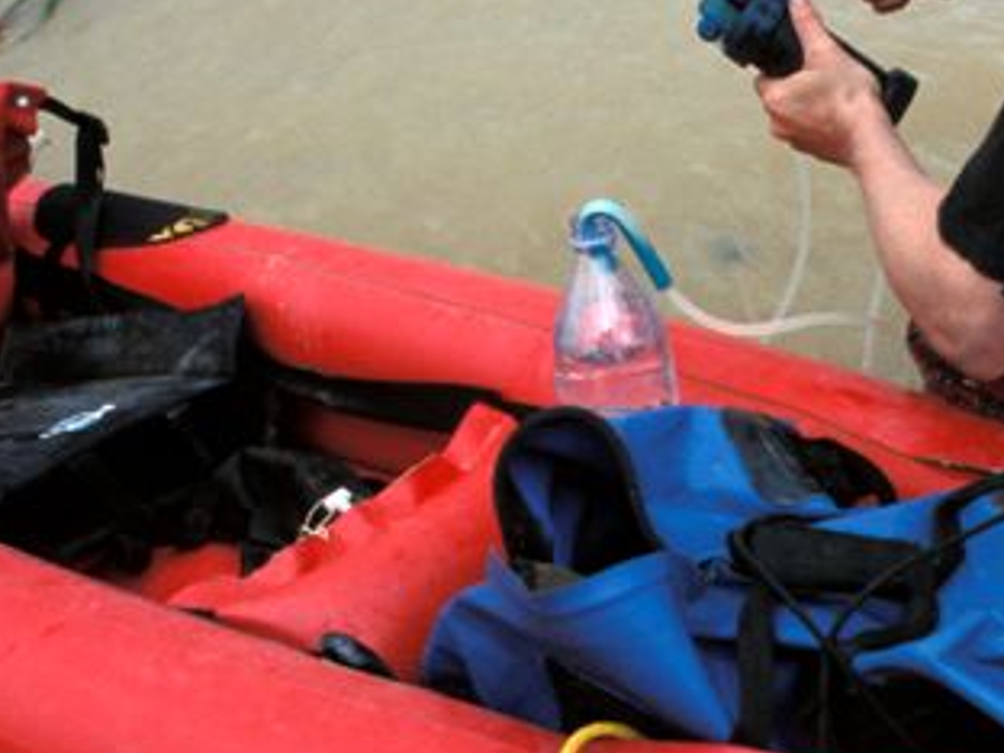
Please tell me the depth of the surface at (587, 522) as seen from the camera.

135 centimeters.

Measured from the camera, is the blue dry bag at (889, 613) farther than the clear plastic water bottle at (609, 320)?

Nope.

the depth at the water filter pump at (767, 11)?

150 centimeters.

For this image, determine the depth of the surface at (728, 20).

151 centimeters.

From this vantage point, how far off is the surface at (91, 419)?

173 centimeters.

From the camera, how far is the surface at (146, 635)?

138 centimeters.

